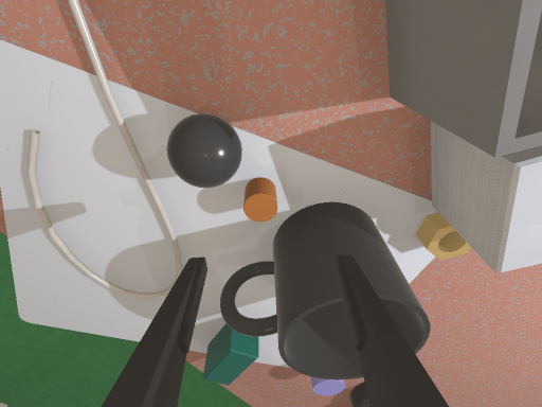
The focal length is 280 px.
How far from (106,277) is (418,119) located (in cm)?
26.0

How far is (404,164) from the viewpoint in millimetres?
183

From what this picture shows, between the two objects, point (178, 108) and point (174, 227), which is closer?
point (178, 108)

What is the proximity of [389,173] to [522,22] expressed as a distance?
122 mm

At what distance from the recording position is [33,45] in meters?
0.139

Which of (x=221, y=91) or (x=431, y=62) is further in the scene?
(x=221, y=91)

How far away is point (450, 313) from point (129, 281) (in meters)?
0.305

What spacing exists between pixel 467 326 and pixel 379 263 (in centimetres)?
22.5

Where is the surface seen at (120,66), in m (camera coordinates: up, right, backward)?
(0.072, -0.080, -0.146)

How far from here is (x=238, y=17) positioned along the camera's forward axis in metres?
0.136

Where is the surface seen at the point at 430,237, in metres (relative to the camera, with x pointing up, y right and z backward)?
(-0.025, 0.115, -0.198)

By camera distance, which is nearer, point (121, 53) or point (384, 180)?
point (121, 53)

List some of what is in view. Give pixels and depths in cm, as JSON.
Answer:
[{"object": "block", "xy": [489, 199], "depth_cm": 13.2}, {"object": "ball", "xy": [204, 151], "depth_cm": 13.2}, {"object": "cylinder", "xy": [260, 199], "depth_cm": 16.7}, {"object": "mug", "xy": [318, 287], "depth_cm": 14.0}, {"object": "nut", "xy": [435, 231], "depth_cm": 19.4}]

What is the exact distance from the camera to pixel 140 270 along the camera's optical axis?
0.745 feet

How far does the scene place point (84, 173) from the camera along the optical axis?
6.99 inches

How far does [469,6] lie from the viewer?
8.2 cm

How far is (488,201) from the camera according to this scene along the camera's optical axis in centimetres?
13.3

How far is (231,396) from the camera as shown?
230.6cm
